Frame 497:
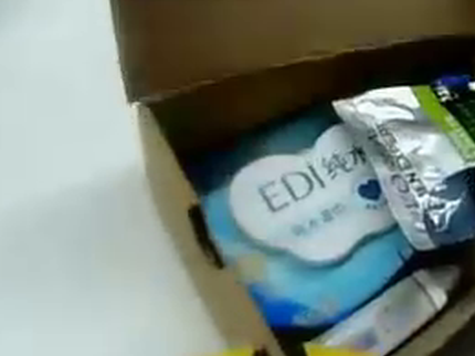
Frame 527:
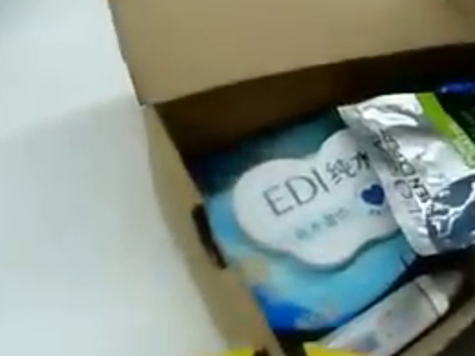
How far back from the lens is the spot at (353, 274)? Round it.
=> 20 cm
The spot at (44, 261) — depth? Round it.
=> 22 cm
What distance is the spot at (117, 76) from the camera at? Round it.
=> 34 cm
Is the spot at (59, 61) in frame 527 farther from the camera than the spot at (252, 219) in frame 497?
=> Yep
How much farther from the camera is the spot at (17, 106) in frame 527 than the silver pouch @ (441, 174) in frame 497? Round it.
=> 11 cm
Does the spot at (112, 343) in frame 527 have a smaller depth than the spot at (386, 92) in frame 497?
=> Yep
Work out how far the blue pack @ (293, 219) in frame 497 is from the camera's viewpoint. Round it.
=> 21 cm
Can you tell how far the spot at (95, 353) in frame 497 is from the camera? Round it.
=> 19 cm
